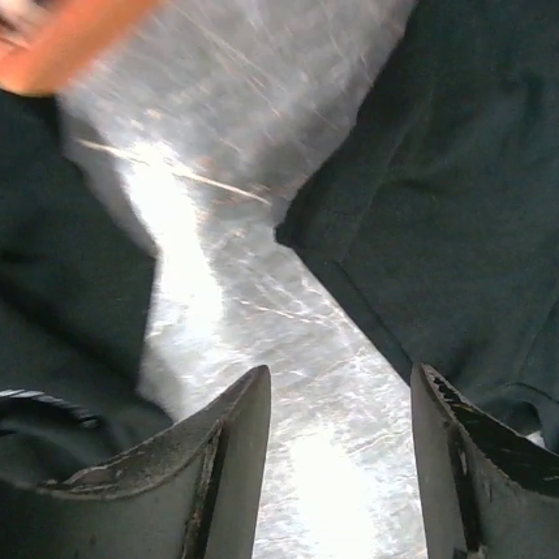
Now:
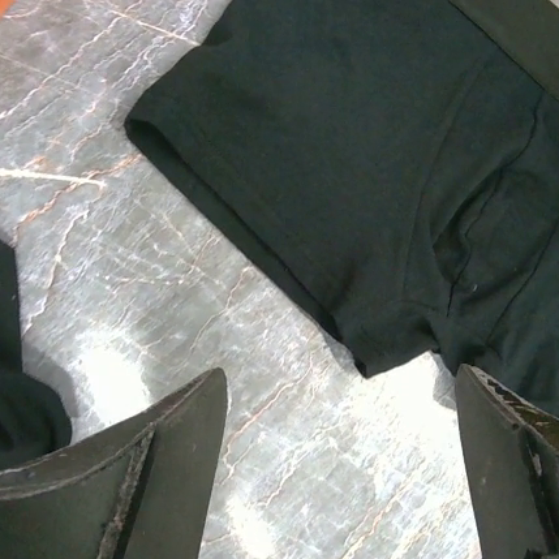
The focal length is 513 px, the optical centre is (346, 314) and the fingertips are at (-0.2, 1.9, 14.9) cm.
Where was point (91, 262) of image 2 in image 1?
[233, 284]
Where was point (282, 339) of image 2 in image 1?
[399, 395]
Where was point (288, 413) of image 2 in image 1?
[379, 458]
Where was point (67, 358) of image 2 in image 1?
[185, 371]
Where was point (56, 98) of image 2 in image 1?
[242, 87]
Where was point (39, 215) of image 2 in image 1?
[191, 223]
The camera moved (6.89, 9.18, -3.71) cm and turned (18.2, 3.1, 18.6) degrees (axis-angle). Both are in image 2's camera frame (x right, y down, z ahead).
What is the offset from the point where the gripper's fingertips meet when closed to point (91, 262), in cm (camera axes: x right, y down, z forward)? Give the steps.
Match in image 1: (233, 284)
Lens distortion: small
With the camera's turn undone = (233, 284) rotated by (-18.2, -3.1, -18.6) degrees = (222, 493)
Parallax in y = 493 - 262 = 231 px
Pixels from centre = 493 - 314 = 179 px
Depth = (focal length · move down - pixels from centre · move ahead) / parallax = (513 · 9.18 - 179 · (-3.71)) / 231 = (4709.34 - (-664.09)) / 231 = 5373.43 / 231 = 23.3 cm
Right of the camera = (x - centre x) · depth / focal length = (91 - 346) · 23.3 / 513 = -11.6 cm
Down from the camera = (y - centre y) · depth / focal length = (262 - 314) · 23.3 / 513 = -2.4 cm
From the fingertips = (right, down, depth) - fingertips = (-11.6, -2.4, 23.3) - (-0.2, 1.9, 14.9) = (-11.4, -4.3, 8.4) cm
Between the fingers? no
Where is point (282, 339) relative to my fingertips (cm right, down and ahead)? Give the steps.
Match in image 1: (399, 395)
Lens distortion: small
With the camera's turn undone = (399, 395) rotated by (-18.2, -3.1, -18.6) degrees = (429, 553)
Parallax in y = 553 - 339 = 214 px
Pixels from centre = 553 - 314 = 239 px
Depth = (focal length · move down - pixels from centre · move ahead) / parallax = (513 · 9.18 - 239 · (-3.71)) / 214 = (4709.34 - (-886.69)) / 214 = 5596.03 / 214 = 26.1 cm
Right of the camera = (x - centre x) · depth / focal length = (282 - 346) · 26.1 / 513 = -3.3 cm
Down from the camera = (y - centre y) · depth / focal length = (339 - 314) · 26.1 / 513 = 1.3 cm
From the fingertips = (right, down, depth) - fingertips = (-3.3, 1.3, 26.1) - (-0.2, 1.9, 14.9) = (-3.1, -0.6, 11.2) cm
Between the fingers? no
